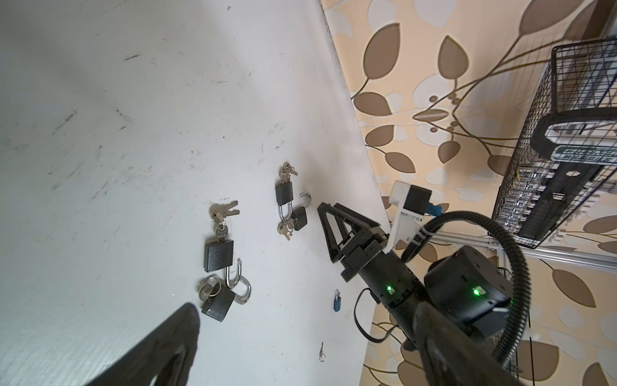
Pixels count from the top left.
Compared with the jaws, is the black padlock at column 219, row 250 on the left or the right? Left!
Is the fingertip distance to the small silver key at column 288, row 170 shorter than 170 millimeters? No
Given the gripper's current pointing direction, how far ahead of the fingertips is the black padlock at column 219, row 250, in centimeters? I'd say 12.9 centimeters.
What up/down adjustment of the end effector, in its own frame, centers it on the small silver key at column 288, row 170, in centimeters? The gripper should go 3.8 centimeters down.
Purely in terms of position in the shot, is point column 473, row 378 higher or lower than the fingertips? Point column 473, row 378 is lower in the shot.
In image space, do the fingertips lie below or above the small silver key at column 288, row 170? The fingertips appear below the small silver key at column 288, row 170 in the image.
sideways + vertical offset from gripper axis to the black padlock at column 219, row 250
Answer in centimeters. Shift 9.7 centimeters left and 7.4 centimeters down.
